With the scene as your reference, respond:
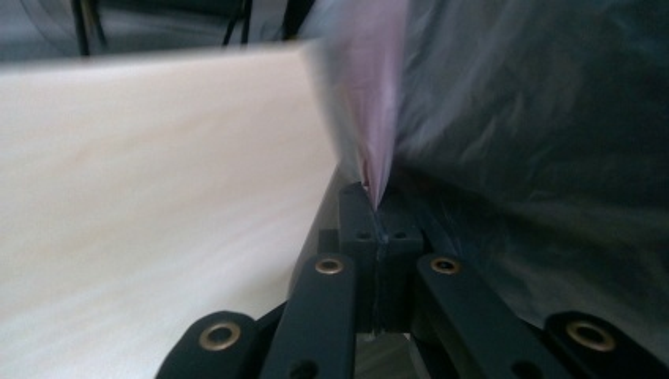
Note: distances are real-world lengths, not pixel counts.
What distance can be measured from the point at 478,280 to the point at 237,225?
0.24 meters

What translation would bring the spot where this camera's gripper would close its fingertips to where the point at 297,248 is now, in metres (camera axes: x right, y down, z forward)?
(-0.041, 0.042, 0.174)

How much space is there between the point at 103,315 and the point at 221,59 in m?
0.31

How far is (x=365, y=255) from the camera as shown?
3.16 inches

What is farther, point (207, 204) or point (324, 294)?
point (207, 204)

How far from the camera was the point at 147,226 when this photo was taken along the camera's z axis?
0.834 feet

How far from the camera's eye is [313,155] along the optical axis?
36.0 cm

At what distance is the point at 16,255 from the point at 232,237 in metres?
0.13

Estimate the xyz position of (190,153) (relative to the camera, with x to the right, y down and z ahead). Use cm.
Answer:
(-13.0, -3.2, 30.7)

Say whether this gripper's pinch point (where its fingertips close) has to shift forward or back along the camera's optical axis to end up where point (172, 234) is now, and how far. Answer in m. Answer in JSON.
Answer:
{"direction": "forward", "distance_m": 0.143}

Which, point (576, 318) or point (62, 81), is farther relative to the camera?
point (62, 81)

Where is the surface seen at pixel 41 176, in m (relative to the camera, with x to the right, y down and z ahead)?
(-0.215, -0.010, 0.249)

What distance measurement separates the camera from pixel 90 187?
0.843ft

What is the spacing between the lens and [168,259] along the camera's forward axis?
24.5 centimetres

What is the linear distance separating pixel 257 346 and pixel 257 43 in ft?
5.87

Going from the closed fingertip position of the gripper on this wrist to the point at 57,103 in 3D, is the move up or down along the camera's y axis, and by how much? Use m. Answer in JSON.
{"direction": "up", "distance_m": 0.082}

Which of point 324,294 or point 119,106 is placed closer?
point 324,294

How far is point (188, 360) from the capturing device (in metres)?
0.05

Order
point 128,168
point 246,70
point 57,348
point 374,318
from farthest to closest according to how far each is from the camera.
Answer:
1. point 246,70
2. point 128,168
3. point 57,348
4. point 374,318

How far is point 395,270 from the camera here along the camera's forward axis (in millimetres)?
81

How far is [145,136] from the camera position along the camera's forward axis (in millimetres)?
302

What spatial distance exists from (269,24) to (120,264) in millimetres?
1725

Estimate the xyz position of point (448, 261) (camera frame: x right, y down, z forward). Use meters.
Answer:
(0.024, 0.015, 0.074)

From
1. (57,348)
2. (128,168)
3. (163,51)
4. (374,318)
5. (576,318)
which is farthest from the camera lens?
(163,51)

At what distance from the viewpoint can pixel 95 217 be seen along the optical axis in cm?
24.5

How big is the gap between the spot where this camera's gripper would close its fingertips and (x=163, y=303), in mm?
181
